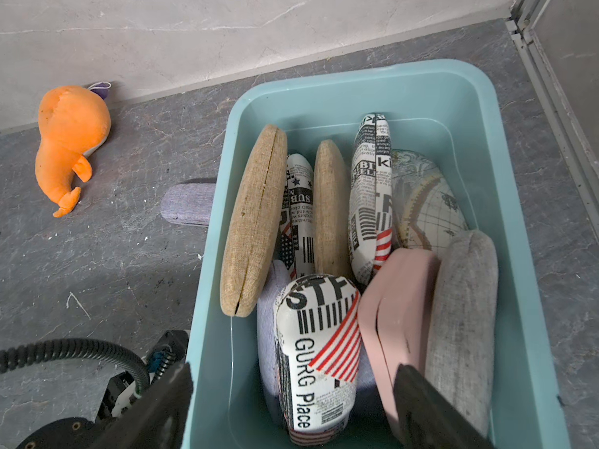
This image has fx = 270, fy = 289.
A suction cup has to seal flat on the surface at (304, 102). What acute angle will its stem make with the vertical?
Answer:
82°
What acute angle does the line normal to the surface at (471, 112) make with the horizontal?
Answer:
7°
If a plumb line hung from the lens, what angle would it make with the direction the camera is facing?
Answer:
23°
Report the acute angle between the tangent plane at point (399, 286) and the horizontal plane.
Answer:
32°
